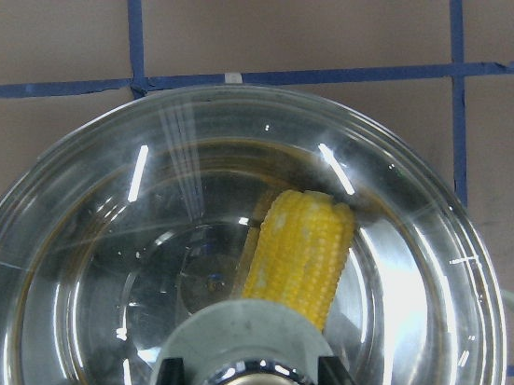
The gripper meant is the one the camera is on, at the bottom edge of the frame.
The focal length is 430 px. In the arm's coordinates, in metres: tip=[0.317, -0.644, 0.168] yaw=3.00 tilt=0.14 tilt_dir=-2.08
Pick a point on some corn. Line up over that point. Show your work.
Corn: at (305, 237)
Where the gripper would land: (249, 379)
Error right in the picture ≈ 0.040 m
Error up in the picture ≈ 0.051 m
Picture right, in the arm's axes = (cos(yaw), sin(yaw)) = (cos(3.00), sin(3.00)) = (-0.990, 0.141)
Picture up, in the arm's axes = (-sin(yaw), cos(yaw)) = (-0.141, -0.990)
Move = error right × picture right + error up × picture up = 0.040 × (-0.990, 0.141) + 0.051 × (-0.141, -0.990) = (-0.047, -0.045) m
Target = tip + move = (0.317, -0.644) + (-0.047, -0.045) = (0.270, -0.689) m
Distance to move = √((-0.047)² + (-0.045)²) = 0.065 m
Lined up already (within 0.02 m)? 0.065 ≥ 0.02, so no
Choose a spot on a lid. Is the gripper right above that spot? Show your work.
Lid: at (117, 238)
Where the gripper would land: (249, 379)
Error right in the picture ≈ -0.067 m
Error up in the picture ≈ 0.053 m
Picture right, in the arm's axes = (cos(yaw), sin(yaw)) = (cos(3.00), sin(3.00)) = (-0.990, 0.141)
Picture up, in the arm's axes = (-sin(yaw), cos(yaw)) = (-0.141, -0.990)
Move = error right × picture right + error up × picture up = -0.067 × (-0.990, 0.141) + 0.053 × (-0.141, -0.990) = (0.059, -0.062) m
Target = tip + move = (0.317, -0.644) + (0.059, -0.062) = (0.376, -0.706) m
Distance to move = √(0.059² + (-0.062)²) = 0.086 m
Lined up (within 0.02 m)? 0.086 ≥ 0.02, so no
